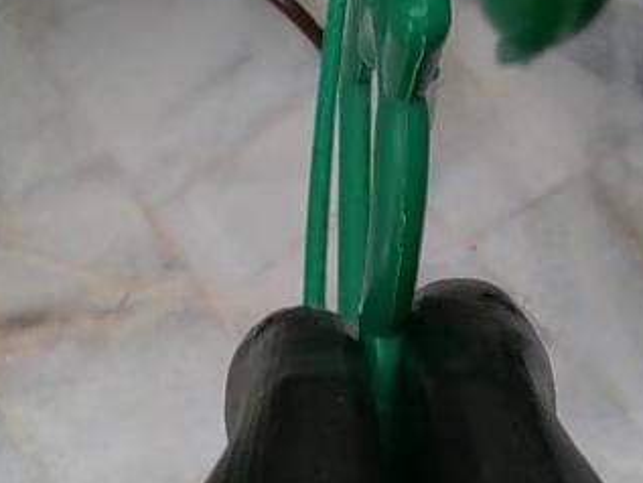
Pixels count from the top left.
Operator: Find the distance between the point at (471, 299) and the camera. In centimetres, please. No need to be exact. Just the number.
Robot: 8
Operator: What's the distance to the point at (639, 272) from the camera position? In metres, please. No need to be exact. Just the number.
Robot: 0.82
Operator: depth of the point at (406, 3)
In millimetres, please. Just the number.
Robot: 76
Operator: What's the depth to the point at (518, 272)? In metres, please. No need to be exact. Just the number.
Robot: 0.83
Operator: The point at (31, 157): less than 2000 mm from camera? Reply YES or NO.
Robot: YES
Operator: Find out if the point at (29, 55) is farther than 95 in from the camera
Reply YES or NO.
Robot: NO
